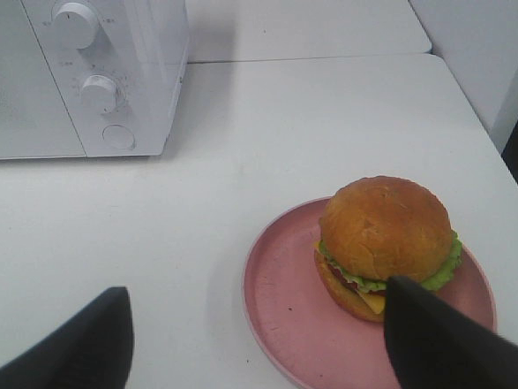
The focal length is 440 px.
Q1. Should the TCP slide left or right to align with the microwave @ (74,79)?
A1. Left.

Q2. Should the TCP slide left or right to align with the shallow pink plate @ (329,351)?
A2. Right.

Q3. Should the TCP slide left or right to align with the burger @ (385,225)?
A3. Right.

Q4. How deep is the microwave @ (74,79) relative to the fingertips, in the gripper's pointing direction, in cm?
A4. 36.5cm.

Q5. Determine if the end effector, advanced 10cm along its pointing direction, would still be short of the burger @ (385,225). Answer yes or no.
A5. Yes.

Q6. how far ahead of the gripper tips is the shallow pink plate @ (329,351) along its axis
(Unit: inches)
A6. 7.9in.

